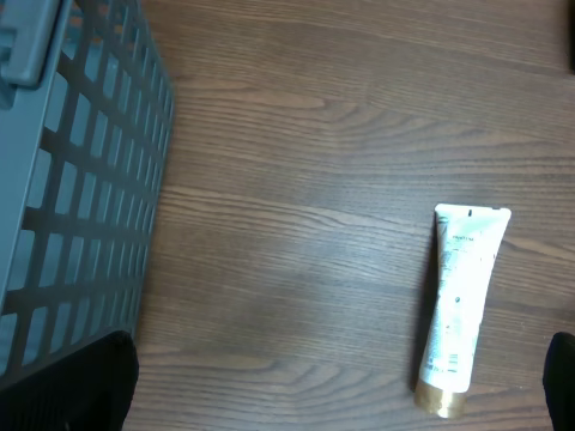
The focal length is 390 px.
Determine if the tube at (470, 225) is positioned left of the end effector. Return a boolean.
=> false
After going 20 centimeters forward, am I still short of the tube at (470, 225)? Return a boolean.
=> true
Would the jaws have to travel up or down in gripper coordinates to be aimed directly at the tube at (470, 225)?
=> down
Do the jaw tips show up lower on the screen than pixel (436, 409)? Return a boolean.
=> false
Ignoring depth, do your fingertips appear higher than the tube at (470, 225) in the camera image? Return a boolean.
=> false
